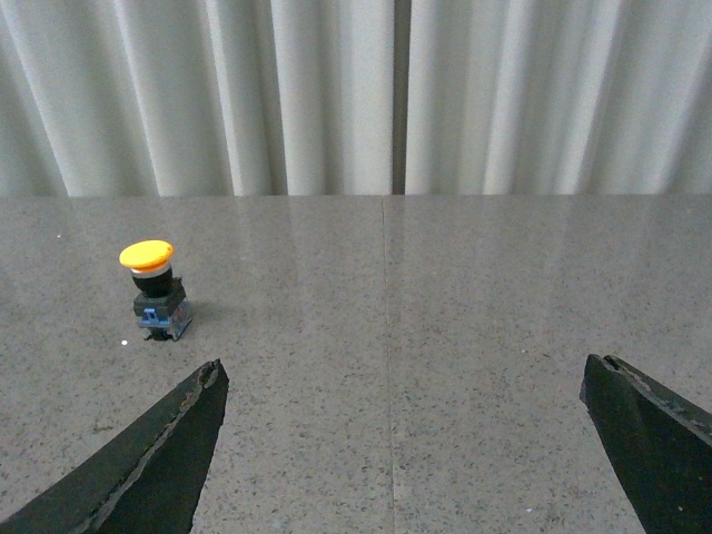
The camera is separated from the yellow button located at (156, 290) by 34cm.
Pixel (579, 249) sits 50cm from the camera.
Between pixel (26, 468) and pixel (219, 402), the one closer to the camera is pixel (219, 402).
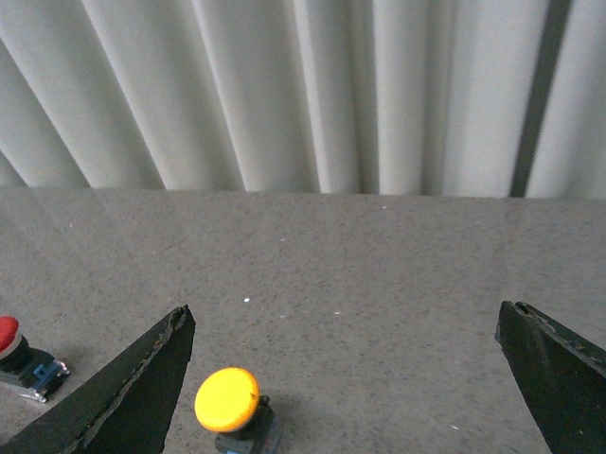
The camera is separated from the yellow button located at (228, 400) by 22cm.
Pixel (453, 146) sits 47cm from the camera.
Between pixel (444, 348) and pixel (373, 293), the one closer to the camera is pixel (444, 348).
